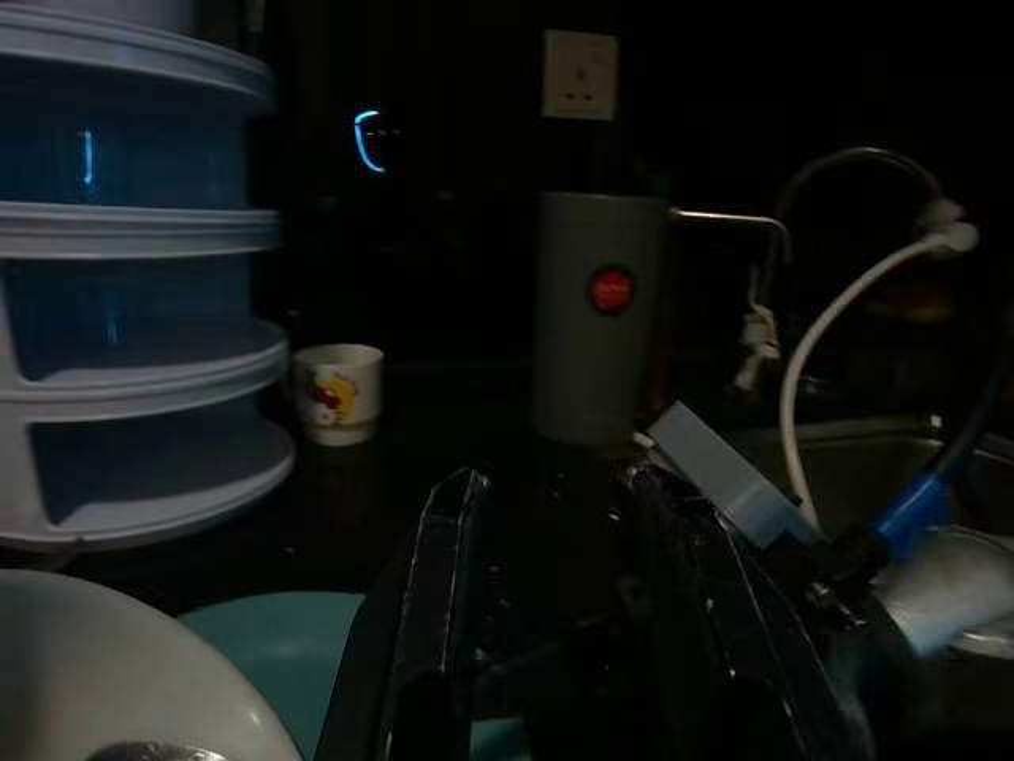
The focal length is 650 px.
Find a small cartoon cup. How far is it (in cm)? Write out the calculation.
Pixel: (336, 379)
Opposite edges: (295, 394), (379, 394)
Size in pixels = 379 - 295 = 84 px
Actual size ≈ 7.6 cm
Distance from the camera = focal length * actual size / size in pixels = 650 * 7.6 / 84 = 58.8 cm
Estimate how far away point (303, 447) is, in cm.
60.5
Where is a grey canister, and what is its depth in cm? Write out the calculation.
Pixel: (590, 289)
Opposite edges: (535, 317), (652, 323)
Size in pixels = sqrt((652 - 535)^2 + (323 - 317)^2) = 117 px
Actual size ≈ 11.5 cm
Distance from the camera = focal length * actual size / size in pixels = 650 * 11.5 / 117 = 63.9 cm
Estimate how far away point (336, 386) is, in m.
0.59
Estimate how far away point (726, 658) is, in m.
0.07
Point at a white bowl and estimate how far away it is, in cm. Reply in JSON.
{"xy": [60, 690], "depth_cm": 22.6}
